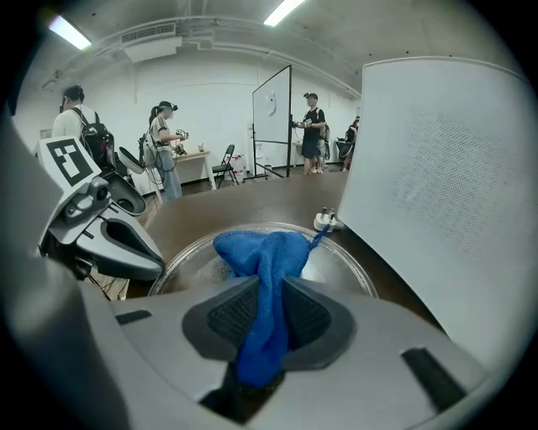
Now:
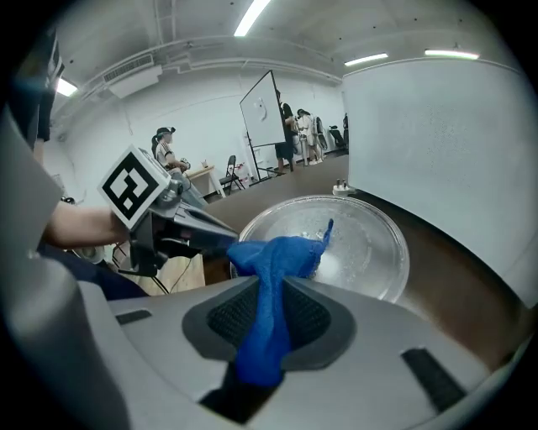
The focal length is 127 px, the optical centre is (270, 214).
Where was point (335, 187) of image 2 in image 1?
[319, 217]
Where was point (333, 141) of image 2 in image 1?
[337, 153]
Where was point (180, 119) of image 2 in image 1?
[189, 96]
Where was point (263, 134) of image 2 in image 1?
[268, 130]
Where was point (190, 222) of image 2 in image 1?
[95, 247]
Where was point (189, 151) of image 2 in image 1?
[190, 131]
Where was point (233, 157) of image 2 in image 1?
[232, 147]
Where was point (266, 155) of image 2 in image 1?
[266, 152]
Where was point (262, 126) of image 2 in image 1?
[269, 121]
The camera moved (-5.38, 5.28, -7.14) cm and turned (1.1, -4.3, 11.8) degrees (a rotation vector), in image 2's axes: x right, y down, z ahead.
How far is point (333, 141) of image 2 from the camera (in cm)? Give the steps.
Match in image 1: (337, 153)
Lens distortion: too large to triangulate
Depth by eye ~ 395.5 cm
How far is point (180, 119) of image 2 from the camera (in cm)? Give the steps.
Match in image 1: (189, 96)
Lens distortion: too large to triangulate
Depth by eye ~ 201.3 cm
